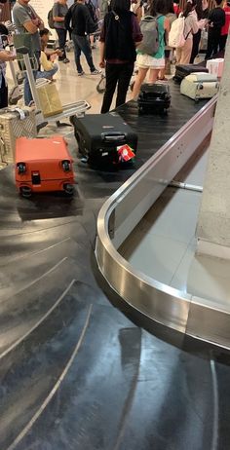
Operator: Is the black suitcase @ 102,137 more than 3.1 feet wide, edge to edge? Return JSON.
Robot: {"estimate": false}
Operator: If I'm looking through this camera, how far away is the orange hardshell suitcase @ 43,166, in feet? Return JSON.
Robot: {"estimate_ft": 14.7}
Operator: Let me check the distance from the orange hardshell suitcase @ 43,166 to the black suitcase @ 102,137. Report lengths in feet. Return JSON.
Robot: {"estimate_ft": 2.1}
